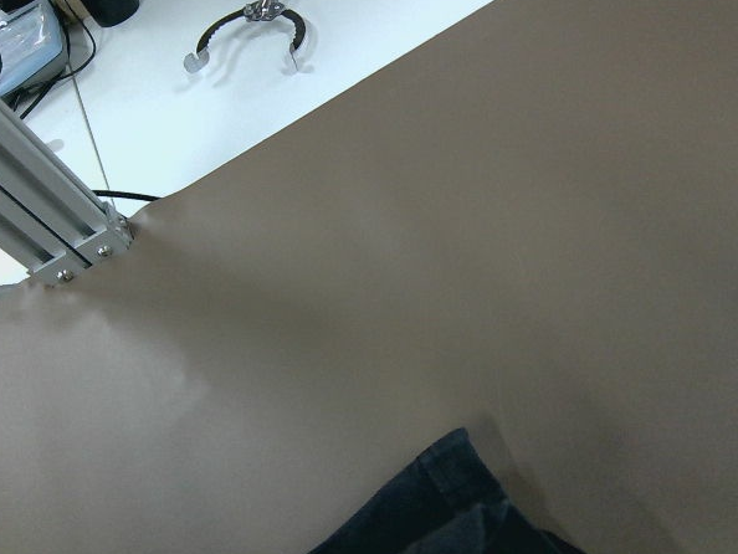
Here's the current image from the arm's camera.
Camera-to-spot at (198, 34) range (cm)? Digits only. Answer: 72.7
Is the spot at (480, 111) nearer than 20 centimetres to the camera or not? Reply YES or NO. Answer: NO
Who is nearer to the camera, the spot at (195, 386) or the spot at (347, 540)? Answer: spot at (347, 540)
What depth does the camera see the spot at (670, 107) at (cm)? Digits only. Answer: 34.8
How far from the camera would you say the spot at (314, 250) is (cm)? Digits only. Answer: 37.8
